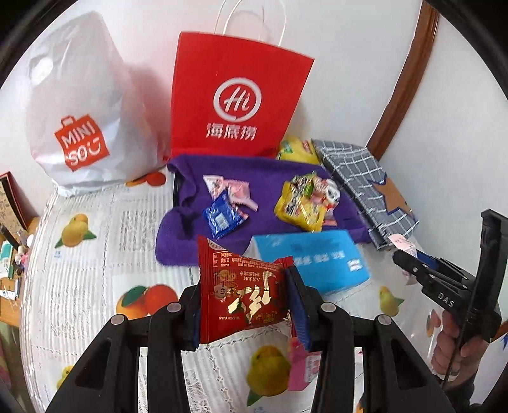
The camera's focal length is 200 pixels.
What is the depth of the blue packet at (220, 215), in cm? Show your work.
Actual span ≈ 4.8 cm
Edges: (209, 225), (234, 205)
Span in the image = √((234 − 209)² + (225 − 205)²) = 32 px
Depth = focal length × actual span ÷ span in the image = 200 × 4.8 ÷ 32 = 30.0 cm
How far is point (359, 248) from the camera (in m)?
0.339
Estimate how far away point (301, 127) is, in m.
0.503
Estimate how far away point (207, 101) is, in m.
0.283
